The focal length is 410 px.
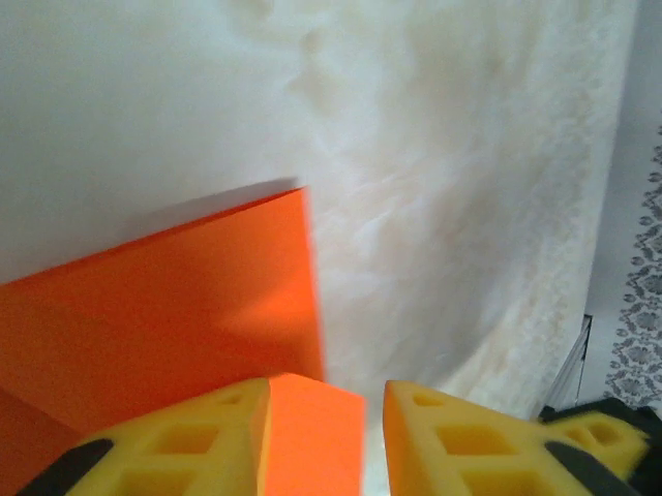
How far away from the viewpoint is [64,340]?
74mm

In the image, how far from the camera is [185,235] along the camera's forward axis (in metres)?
0.09

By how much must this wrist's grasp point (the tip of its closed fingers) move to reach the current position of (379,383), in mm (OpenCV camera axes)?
(23, 23, 82)

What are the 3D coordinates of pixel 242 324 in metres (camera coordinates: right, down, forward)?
(-0.022, 0.020, 0.109)

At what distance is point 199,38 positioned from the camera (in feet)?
0.29

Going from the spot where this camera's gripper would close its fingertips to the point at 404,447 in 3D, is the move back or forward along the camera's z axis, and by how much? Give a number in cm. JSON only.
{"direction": "back", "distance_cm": 1.9}

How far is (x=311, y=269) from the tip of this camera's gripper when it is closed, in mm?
44

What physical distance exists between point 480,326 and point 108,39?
0.805ft

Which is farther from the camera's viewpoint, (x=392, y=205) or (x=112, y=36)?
(x=392, y=205)

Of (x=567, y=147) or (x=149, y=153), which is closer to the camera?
(x=149, y=153)

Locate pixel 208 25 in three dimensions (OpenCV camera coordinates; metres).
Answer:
(-0.025, -0.050, 0.088)

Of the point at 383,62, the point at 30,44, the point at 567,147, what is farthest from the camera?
the point at 567,147

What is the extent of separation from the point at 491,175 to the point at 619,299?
513 millimetres

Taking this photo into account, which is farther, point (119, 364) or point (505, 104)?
point (505, 104)

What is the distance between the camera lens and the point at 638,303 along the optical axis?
576 millimetres

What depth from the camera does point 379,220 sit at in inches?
5.94

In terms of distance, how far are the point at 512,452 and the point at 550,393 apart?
1.696ft

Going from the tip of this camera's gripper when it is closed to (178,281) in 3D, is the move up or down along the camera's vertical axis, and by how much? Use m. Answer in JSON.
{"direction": "up", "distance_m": 0.027}

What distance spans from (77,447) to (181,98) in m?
0.07

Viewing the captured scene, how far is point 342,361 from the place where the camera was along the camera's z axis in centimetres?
15.2

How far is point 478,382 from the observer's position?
277mm

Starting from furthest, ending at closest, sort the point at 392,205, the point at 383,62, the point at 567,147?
the point at 567,147
the point at 392,205
the point at 383,62

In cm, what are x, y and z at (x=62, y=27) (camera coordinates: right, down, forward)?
(-4.5, -3.9, 6.9)

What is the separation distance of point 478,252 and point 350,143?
0.13 meters

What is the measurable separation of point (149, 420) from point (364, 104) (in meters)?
0.11

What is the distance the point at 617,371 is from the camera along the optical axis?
62.7 cm

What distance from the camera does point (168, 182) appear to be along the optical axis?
8.9cm
